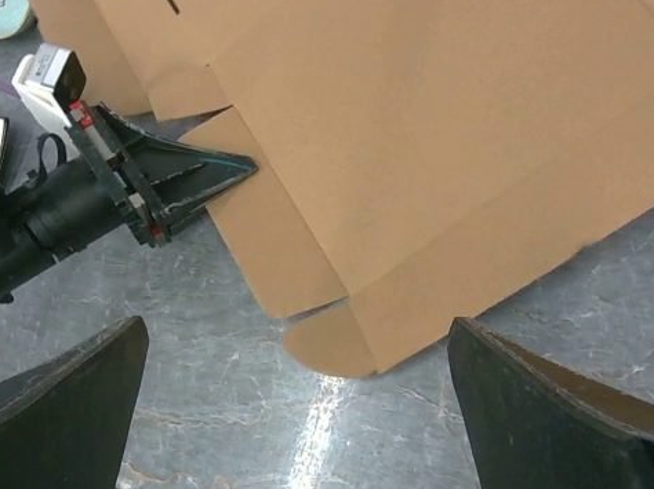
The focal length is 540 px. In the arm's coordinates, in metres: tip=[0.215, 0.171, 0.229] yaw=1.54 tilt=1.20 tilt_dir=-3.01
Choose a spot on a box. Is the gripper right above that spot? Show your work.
Box: at (444, 102)
Spot straight below the gripper: (430, 377)
Error right in the image: about 0.027 m
Error up in the image: about 0.180 m
Image right, in the arm's axes = (cos(yaw), sin(yaw)) = (cos(1.54), sin(1.54)) = (0.031, 1.000)
Image up, in the arm's axes = (-sin(yaw), cos(yaw)) = (-1.000, 0.031)
Move = error right * image right + error up * image up = 0.027 * (0.031, 1.000) + 0.180 * (-1.000, 0.031) = (-0.179, 0.033) m
Goal = tip + move = (0.215, 0.171) + (-0.179, 0.033) = (0.036, 0.204) m
Length of the move = sqrt((-0.179)^2 + 0.033^2) = 0.182 m
Lined up (within 0.02 m)? 0.182 >= 0.02, so no
